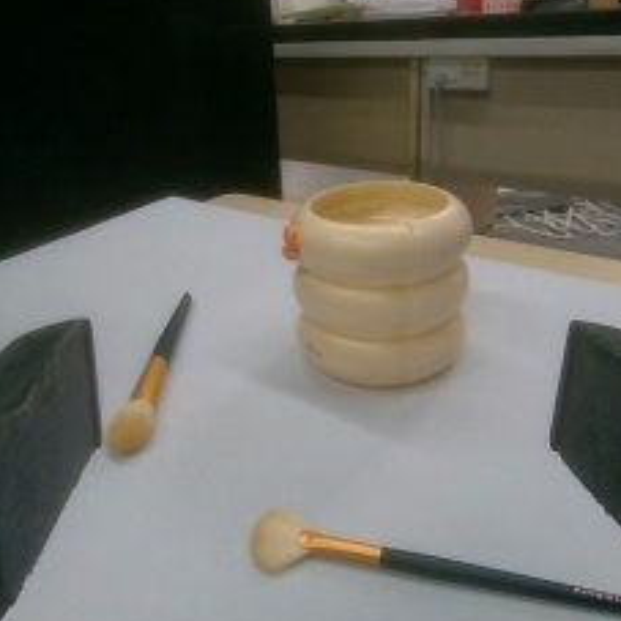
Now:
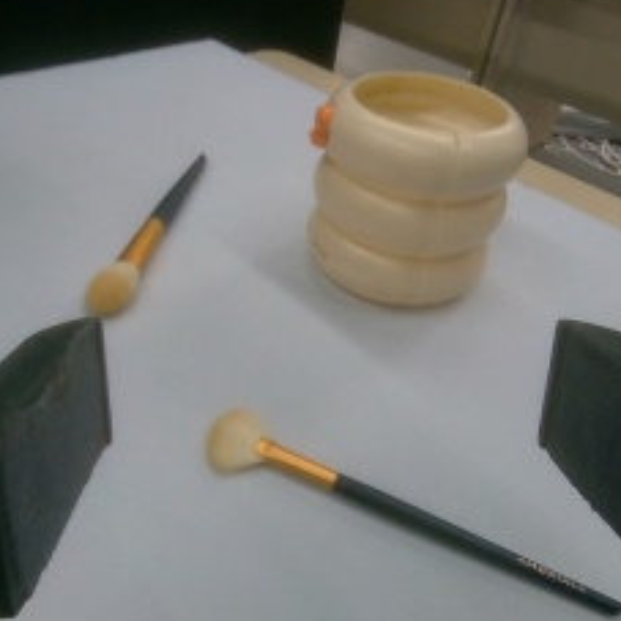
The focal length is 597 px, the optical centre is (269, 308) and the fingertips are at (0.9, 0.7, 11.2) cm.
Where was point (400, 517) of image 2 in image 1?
[454, 577]
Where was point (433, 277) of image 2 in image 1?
[422, 352]
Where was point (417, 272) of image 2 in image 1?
[405, 350]
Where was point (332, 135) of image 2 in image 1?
[301, 247]
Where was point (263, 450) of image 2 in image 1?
[307, 541]
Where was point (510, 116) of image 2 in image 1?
[449, 199]
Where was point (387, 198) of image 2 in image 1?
[362, 290]
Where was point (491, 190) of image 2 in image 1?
[451, 262]
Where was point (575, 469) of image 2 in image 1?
[589, 470]
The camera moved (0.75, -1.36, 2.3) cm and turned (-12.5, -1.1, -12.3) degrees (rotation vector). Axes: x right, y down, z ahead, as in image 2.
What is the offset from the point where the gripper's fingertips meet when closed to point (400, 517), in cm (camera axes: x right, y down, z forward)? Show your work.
In image 1: (454, 577)
Lens distortion: small
Corrected for the turn = (454, 577) rotated by (12.5, 1.1, 12.3) degrees = (408, 465)
Disparity in y = 465 - 517 = -52 px
Pixels from centre = 465 - 308 = 157 px
Depth = (focal length * move down - pixels from centre * move ahead) / disparity = (597 * (-1.36) - 157 * 2.3) / (-52) = (-811.92 - 361.1) / (-52) = -1173.02 / (-52) = 22.6 cm
Right of the camera = (x - centre x) * depth / focal length = (400 - 269) * 22.6 / 597 = 5.0 cm
Down from the camera = (y - centre y) * depth / focal length = (517 - 308) * 22.6 / 597 = 7.9 cm
From the fingertips = (right, down, depth) - fingertips = (5.0, 7.9, 22.6) - (0.9, 0.7, 11.2) = (4.1, 7.2, 11.4) cm
Between the fingers? no
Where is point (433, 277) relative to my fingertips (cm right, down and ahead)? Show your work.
In image 1: (422, 352)
Lens distortion: small
Corrected for the turn = (422, 352) rotated by (12.5, 1.1, 12.3) degrees = (436, 255)
Disparity in y = 255 - 277 = -22 px
Pixels from centre = 255 - 308 = -53 px
Depth = (focal length * move down - pixels from centre * move ahead) / disparity = (597 * (-1.36) - (-53) * 2.3) / (-22) = (-811.92 - (-121.9)) / (-22) = -690.02 / (-22) = 31.4 cm
Right of the camera = (x - centre x) * depth / focal length = (433 - 269) * 31.4 / 597 = 8.6 cm
Down from the camera = (y - centre y) * depth / focal length = (277 - 308) * 31.4 / 597 = -1.6 cm
From the fingertips = (right, down, depth) - fingertips = (8.6, -1.6, 31.4) - (0.9, 0.7, 11.2) = (7.7, -2.3, 20.2) cm
Between the fingers? no
